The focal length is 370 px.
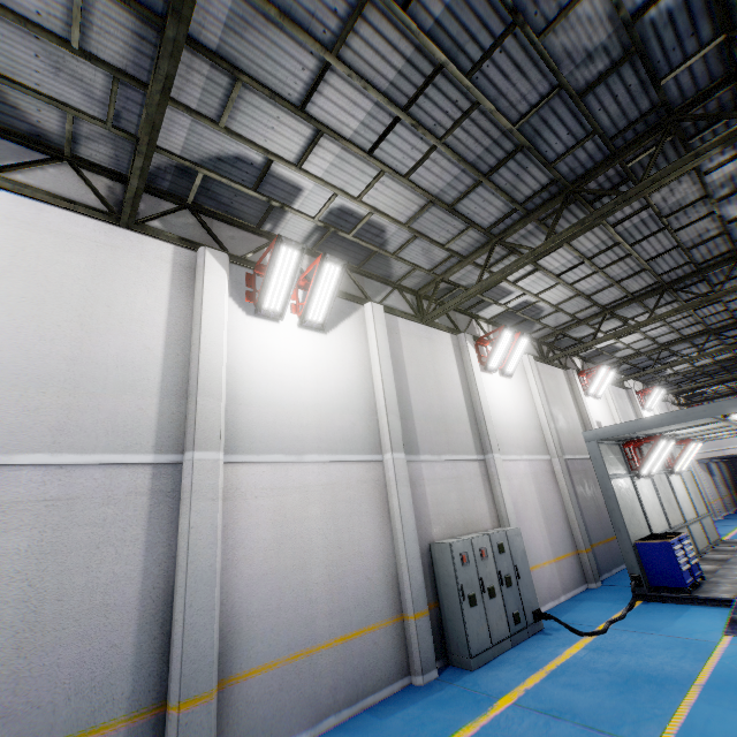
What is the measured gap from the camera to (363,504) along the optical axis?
24.4ft

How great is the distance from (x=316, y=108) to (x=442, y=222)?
12.8 feet

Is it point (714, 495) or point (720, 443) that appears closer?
point (720, 443)

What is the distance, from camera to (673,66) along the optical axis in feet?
19.9

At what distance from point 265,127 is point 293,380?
4494mm

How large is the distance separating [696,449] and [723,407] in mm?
7913

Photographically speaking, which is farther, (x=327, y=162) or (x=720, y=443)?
(x=720, y=443)

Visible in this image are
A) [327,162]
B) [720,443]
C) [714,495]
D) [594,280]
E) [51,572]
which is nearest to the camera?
[51,572]

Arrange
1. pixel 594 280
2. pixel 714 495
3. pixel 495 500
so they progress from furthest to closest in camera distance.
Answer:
1. pixel 714 495
2. pixel 594 280
3. pixel 495 500

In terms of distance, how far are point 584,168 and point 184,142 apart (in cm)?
787

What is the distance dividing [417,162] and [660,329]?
52.1ft

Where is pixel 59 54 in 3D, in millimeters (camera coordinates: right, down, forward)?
(-4192, -4254, 4996)

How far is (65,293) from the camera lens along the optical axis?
216 inches

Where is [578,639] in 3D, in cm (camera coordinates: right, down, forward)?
(442, 570, 775)

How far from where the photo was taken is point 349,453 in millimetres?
7684

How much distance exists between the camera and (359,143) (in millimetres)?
6691

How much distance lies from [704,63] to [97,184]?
10.4m

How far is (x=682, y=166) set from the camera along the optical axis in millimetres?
6555

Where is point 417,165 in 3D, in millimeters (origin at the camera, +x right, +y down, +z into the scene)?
(953, -3956, 7172)

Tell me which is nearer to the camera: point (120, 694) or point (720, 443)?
point (120, 694)

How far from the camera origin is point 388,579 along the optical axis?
7.20 metres

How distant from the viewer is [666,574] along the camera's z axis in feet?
31.1

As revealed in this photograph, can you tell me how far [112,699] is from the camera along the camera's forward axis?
4.31 metres
